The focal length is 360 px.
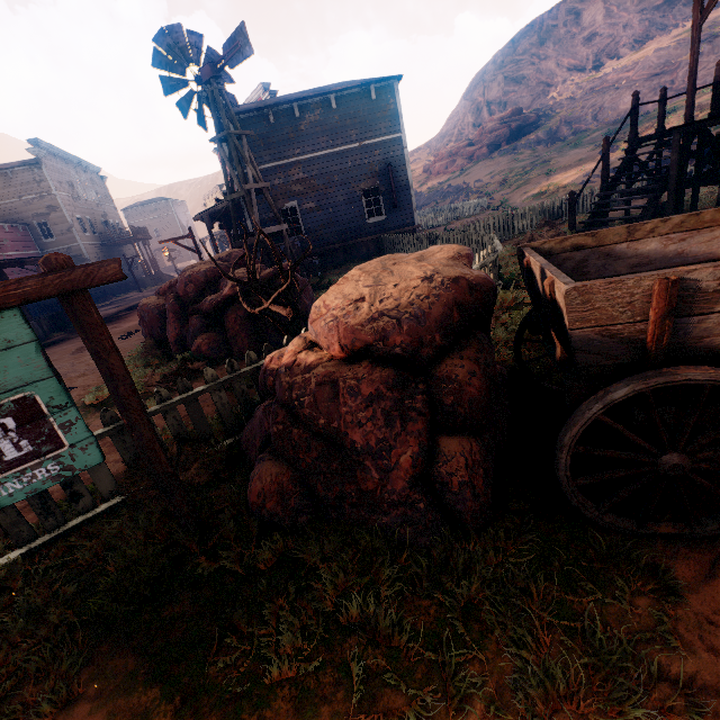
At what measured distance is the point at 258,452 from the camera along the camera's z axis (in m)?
3.66

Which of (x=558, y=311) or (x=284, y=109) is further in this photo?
(x=284, y=109)

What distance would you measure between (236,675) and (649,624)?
2223 mm

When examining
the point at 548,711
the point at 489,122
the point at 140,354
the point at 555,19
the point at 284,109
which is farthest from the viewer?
the point at 555,19

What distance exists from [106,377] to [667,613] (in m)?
3.59

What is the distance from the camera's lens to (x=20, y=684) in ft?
7.31

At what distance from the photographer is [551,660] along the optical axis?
5.63 ft

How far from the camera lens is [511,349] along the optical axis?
507 cm

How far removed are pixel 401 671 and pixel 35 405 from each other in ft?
8.71

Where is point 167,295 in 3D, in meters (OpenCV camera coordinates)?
(-4.79, -1.60, 8.93)

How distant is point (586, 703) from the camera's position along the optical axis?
1624 mm

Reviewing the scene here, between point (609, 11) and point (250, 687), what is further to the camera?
point (609, 11)

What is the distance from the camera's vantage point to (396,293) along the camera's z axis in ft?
8.89

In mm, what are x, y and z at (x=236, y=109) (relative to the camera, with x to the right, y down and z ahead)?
(-5470, -11114, 15984)

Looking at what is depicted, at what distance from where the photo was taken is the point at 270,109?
608 inches

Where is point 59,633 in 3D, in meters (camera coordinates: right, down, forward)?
(-2.05, 1.86, 2.45)

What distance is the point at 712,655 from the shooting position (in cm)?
166

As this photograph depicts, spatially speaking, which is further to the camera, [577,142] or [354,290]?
[577,142]

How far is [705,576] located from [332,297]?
115 inches

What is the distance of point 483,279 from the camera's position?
282 cm

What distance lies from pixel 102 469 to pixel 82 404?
4.56m

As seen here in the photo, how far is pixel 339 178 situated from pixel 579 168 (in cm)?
2306

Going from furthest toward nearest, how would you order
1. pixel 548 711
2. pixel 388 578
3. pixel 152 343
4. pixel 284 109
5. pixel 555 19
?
pixel 555 19 > pixel 284 109 > pixel 152 343 > pixel 388 578 > pixel 548 711
